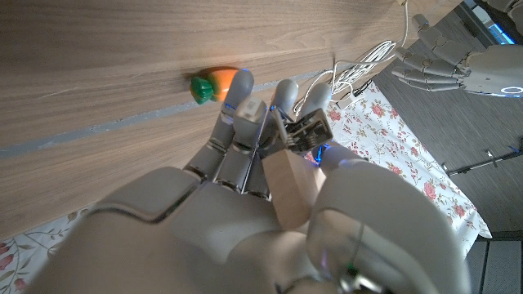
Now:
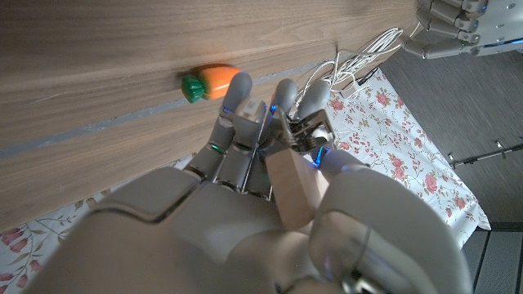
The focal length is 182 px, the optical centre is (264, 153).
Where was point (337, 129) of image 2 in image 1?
[336, 139]
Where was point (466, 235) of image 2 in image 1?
[468, 243]
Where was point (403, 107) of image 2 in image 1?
[397, 117]
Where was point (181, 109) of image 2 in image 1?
[188, 112]
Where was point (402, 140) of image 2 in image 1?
[399, 150]
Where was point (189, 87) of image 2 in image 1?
[198, 87]
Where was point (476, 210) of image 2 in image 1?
[475, 218]
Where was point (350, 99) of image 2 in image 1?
[347, 110]
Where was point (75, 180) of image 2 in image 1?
[72, 188]
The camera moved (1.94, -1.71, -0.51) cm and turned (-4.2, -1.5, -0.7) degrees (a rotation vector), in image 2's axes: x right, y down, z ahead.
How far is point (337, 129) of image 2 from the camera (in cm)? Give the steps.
Same point in image 1: (336, 139)
Lens distortion: small
Corrected for the turn = (336, 139) rotated by (4.2, 1.5, 0.7) degrees = (342, 126)
Parallax in x = 342 - 337 = 5 px, too small to triangulate
Depth by eye: about 78.5 cm
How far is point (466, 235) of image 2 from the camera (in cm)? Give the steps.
Same point in image 1: (468, 243)
Lens distortion: small, but non-square pixels can throw off triangulation
Depth by eye: about 81.9 cm
